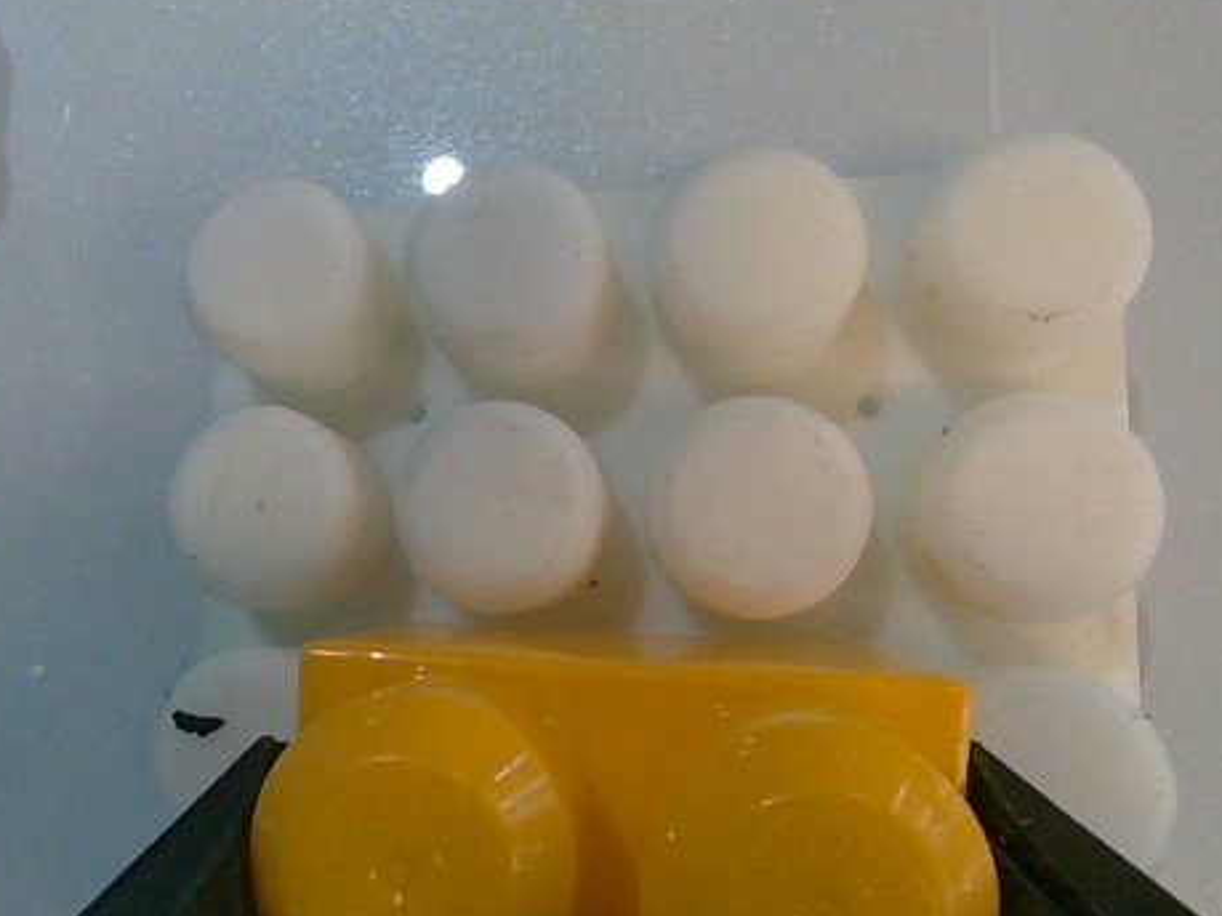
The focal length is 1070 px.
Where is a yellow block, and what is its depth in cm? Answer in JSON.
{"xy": [725, 829], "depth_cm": 7.7}
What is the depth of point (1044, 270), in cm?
12.1
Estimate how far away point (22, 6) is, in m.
0.183
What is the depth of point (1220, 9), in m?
0.147
